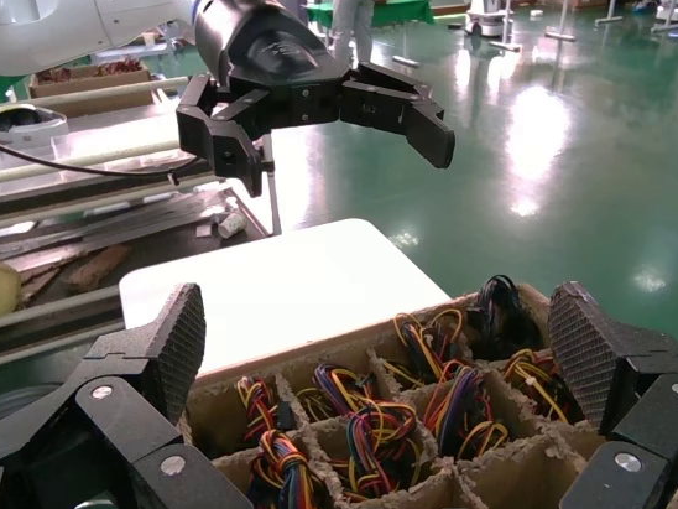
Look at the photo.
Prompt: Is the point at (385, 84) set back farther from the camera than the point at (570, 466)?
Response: no

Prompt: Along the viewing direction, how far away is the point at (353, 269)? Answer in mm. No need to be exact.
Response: 1118

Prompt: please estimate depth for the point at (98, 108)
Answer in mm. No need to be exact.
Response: 1804

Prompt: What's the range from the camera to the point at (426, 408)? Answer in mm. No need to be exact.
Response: 489

